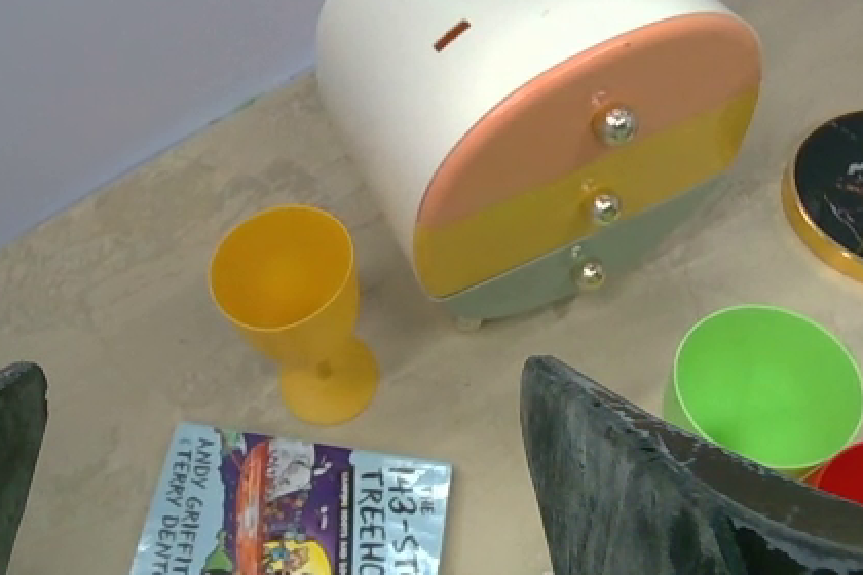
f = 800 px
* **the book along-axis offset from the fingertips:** 12.4 centimeters
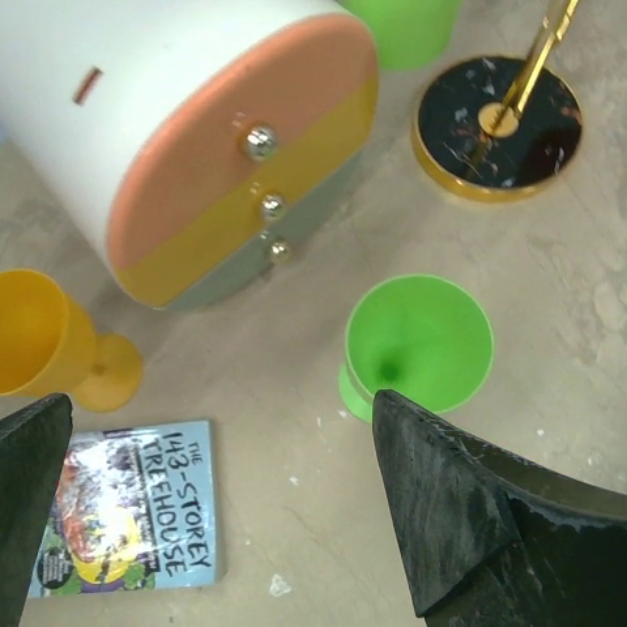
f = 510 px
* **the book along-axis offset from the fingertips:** 8.5 centimeters
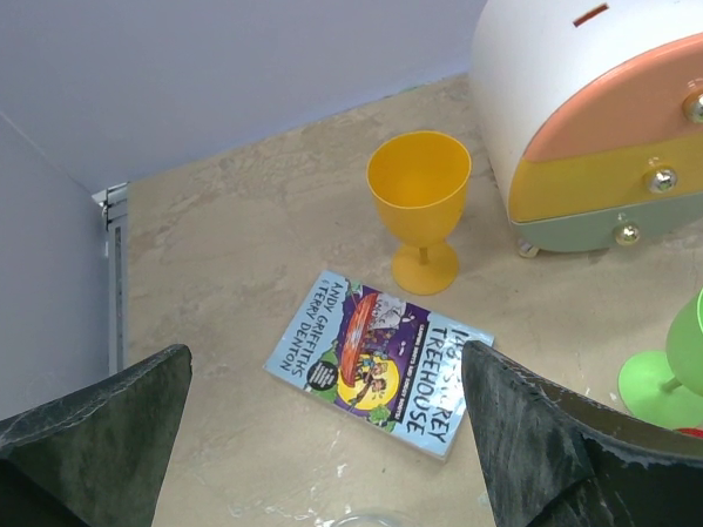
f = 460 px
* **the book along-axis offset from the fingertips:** 17.0 centimeters
